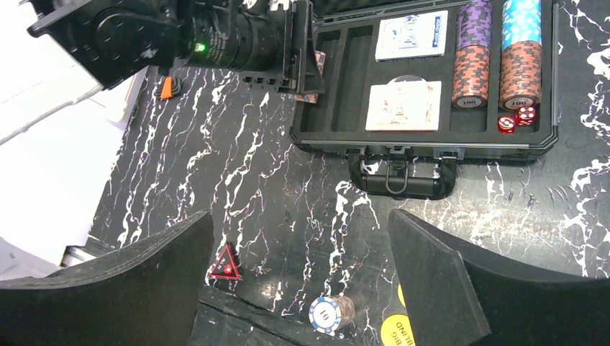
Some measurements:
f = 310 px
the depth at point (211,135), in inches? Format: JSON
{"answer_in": 24.4}
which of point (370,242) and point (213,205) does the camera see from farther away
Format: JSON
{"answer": "point (213,205)"}
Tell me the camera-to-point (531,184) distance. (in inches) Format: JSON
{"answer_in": 14.7}
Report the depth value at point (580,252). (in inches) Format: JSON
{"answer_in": 13.3}
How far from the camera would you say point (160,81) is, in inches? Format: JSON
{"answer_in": 29.0}
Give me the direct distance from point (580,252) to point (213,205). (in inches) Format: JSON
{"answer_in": 20.7}
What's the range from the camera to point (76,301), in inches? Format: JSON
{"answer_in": 2.3}
